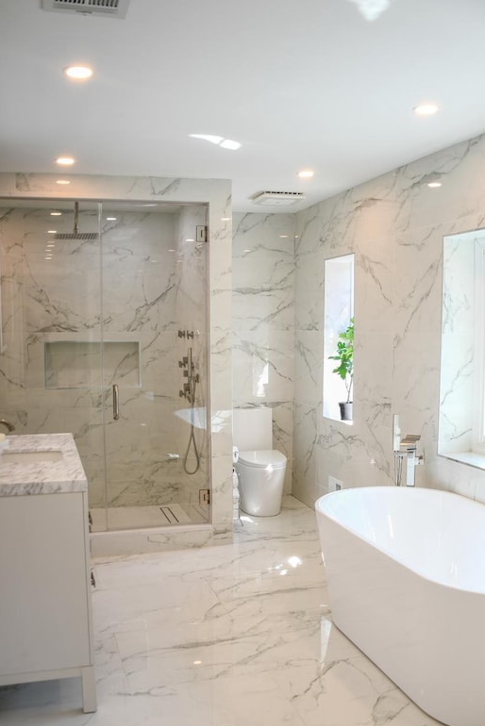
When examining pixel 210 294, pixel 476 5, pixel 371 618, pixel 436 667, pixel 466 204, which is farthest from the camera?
pixel 210 294

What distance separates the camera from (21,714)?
9.52ft

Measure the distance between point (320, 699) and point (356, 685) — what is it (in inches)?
7.9

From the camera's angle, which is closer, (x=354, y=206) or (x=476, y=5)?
(x=476, y=5)

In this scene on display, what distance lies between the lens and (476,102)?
318 centimetres

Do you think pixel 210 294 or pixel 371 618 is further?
pixel 210 294

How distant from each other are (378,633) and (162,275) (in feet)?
9.50

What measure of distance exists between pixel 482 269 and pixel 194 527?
2572 millimetres

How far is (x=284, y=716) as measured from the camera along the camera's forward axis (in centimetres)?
284

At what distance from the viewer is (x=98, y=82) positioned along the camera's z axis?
9.82 ft

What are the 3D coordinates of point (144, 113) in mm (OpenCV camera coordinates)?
(-448, -1144, 3436)

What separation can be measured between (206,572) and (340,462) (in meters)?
1.44

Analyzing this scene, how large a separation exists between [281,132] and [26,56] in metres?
1.41

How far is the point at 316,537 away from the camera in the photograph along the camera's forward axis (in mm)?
5216

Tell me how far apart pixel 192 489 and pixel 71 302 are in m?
1.55

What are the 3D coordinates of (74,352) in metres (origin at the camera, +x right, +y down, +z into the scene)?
(-1.15, -0.07, 5.02)

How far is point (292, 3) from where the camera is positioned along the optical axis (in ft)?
7.43

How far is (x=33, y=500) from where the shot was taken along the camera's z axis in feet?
9.12

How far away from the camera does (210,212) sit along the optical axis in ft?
16.6

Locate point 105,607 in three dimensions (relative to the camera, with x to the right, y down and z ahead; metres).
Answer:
(-0.75, 1.34, 3.98)

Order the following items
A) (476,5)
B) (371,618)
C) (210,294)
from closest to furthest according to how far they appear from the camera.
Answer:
1. (476,5)
2. (371,618)
3. (210,294)

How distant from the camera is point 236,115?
11.4ft
